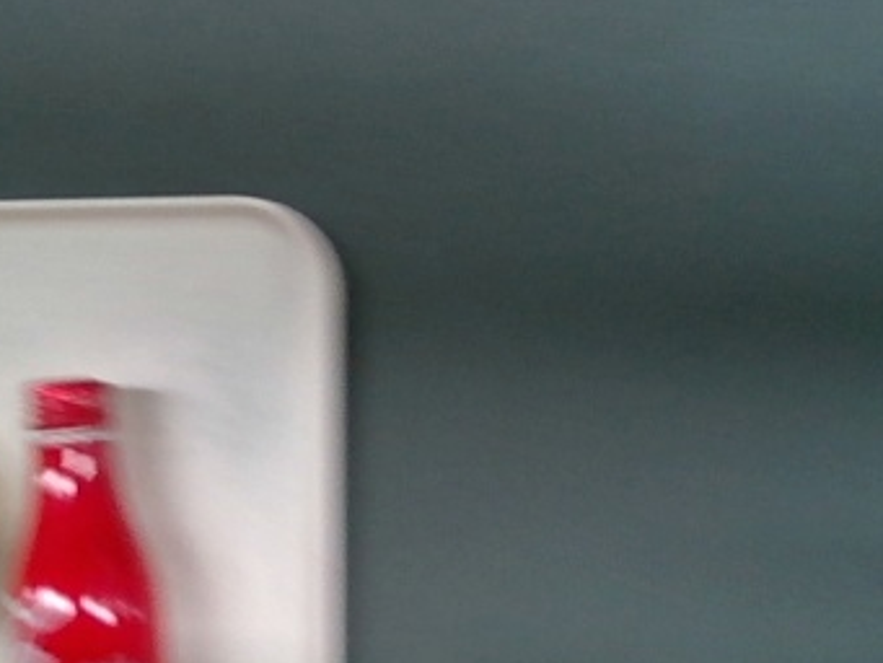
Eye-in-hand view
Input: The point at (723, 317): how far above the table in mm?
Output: Roughly 0 mm.
